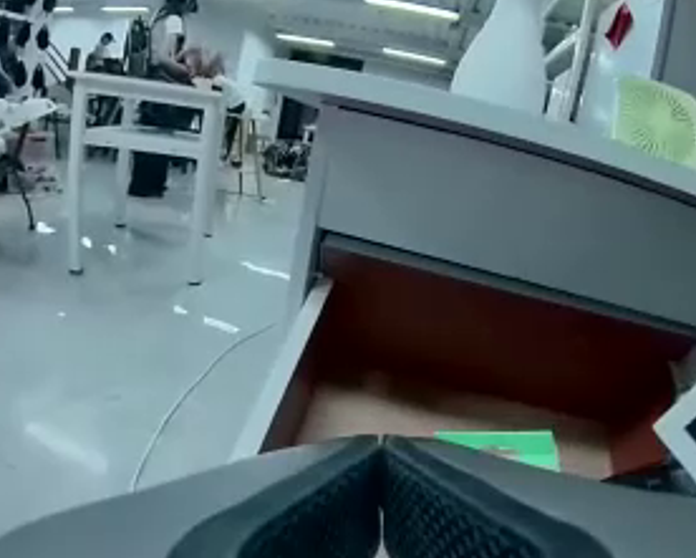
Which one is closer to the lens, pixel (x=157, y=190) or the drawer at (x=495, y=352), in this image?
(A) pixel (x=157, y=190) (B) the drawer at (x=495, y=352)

B

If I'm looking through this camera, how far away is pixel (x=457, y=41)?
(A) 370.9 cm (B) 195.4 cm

A

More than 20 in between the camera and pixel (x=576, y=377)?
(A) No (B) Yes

A

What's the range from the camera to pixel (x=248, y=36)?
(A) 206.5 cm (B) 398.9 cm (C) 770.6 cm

B

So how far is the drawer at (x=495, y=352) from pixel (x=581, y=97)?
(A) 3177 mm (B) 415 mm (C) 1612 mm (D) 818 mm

C

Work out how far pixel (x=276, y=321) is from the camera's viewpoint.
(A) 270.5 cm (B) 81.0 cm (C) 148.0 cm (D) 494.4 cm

C

